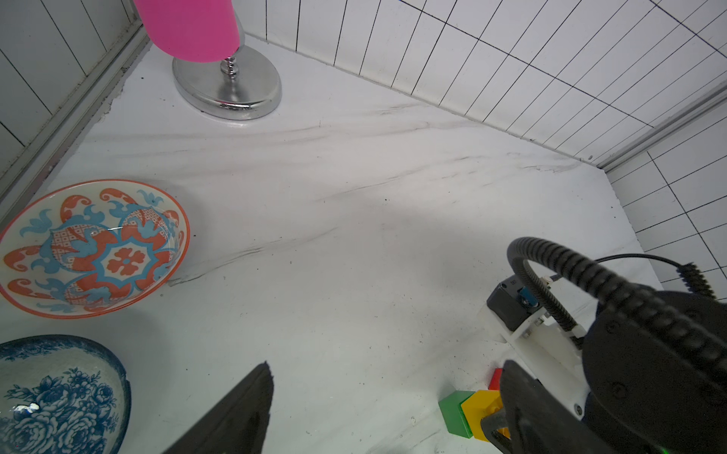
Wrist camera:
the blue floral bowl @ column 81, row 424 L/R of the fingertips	left
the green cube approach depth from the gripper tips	12 cm
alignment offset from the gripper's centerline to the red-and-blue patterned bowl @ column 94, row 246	left: 27 cm and down: 4 cm
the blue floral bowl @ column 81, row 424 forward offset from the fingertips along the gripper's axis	5 cm
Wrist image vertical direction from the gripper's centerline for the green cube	down
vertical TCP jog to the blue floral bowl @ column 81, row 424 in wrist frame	down: 13 cm
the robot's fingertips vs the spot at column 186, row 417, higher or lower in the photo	higher
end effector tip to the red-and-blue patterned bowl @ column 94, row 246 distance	31 cm
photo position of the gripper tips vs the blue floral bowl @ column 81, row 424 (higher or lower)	higher
